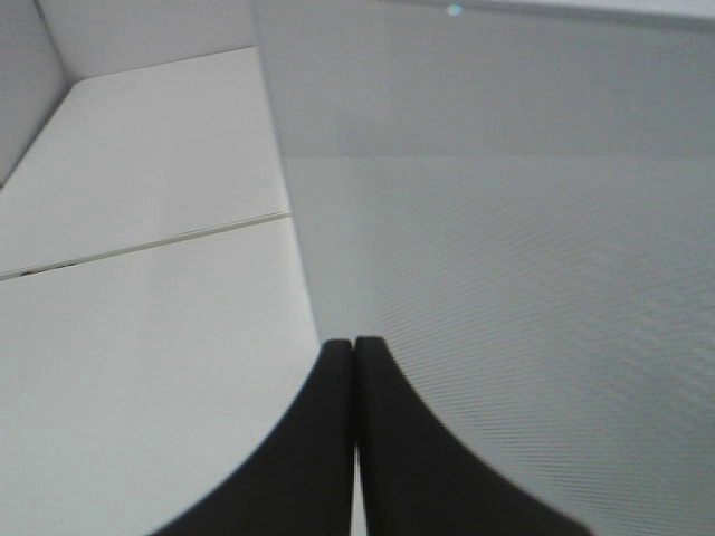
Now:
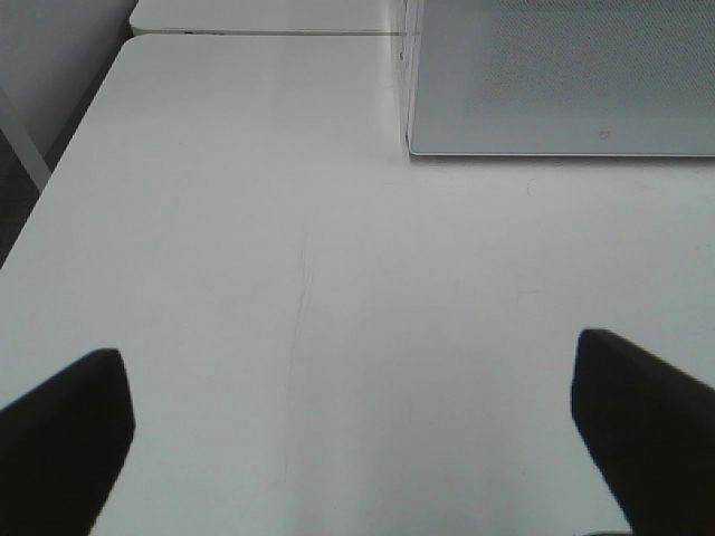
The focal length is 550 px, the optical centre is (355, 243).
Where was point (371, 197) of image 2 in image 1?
hidden
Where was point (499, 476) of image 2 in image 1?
out of view
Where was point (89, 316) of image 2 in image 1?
out of view
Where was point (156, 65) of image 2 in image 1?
out of view
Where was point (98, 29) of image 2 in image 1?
out of view
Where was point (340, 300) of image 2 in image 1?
out of view
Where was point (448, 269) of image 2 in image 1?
out of view
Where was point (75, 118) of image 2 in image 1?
out of view
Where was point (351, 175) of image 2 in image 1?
hidden
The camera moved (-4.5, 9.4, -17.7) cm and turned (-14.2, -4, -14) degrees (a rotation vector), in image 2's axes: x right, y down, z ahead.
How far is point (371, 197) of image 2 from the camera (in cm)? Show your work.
Same point in image 1: hidden, so can't triangulate
Depth ~ 51.1 cm
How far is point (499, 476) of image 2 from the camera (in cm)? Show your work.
Same point in image 1: out of view, so can't triangulate
Depth ~ 34.9 cm
